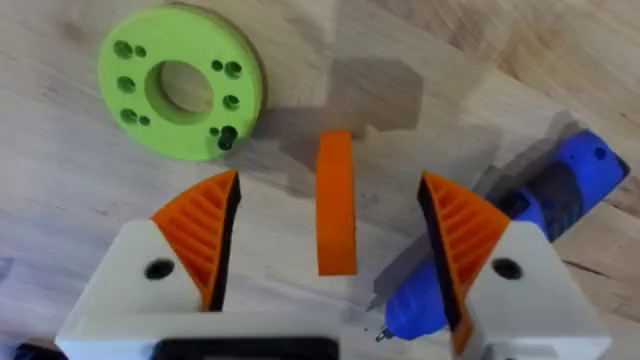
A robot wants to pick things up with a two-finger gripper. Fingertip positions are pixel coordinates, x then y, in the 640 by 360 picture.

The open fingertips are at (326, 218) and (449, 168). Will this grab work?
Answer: No

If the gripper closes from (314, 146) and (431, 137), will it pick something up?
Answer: No

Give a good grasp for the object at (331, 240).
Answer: [[293, 203], [374, 203]]

